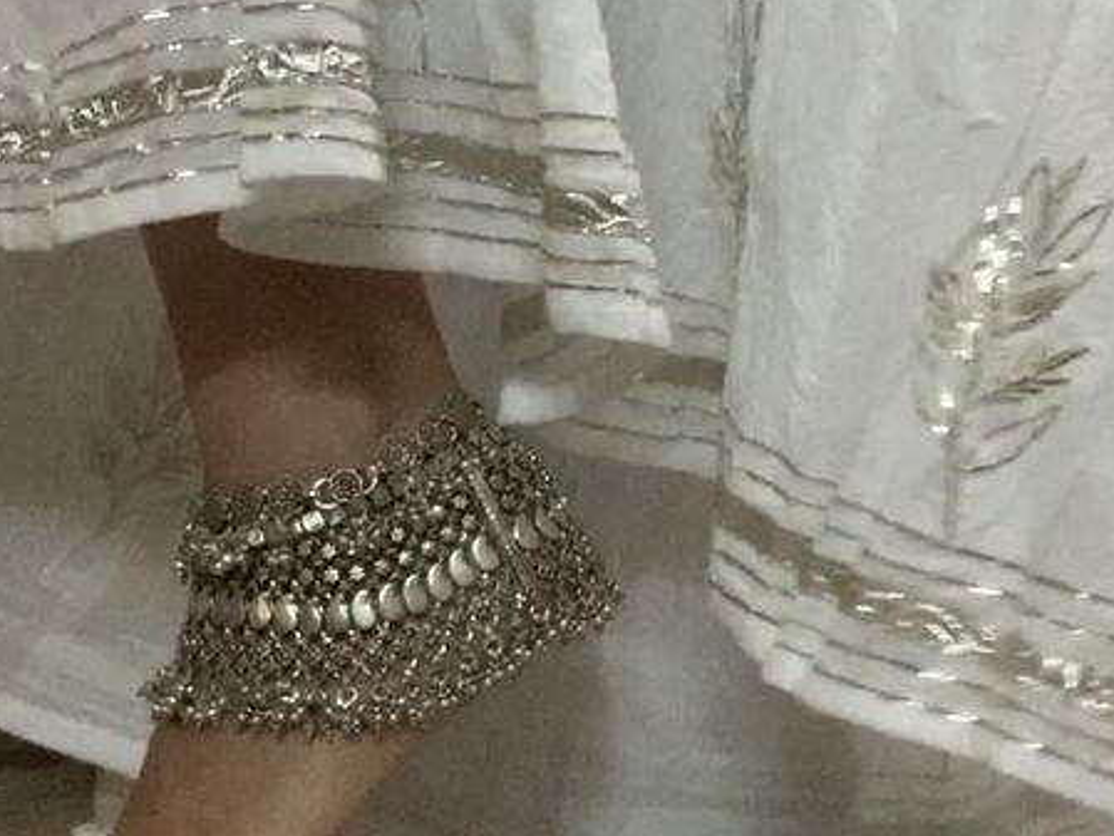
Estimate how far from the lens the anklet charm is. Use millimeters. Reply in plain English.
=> Estimated at 951 mm.
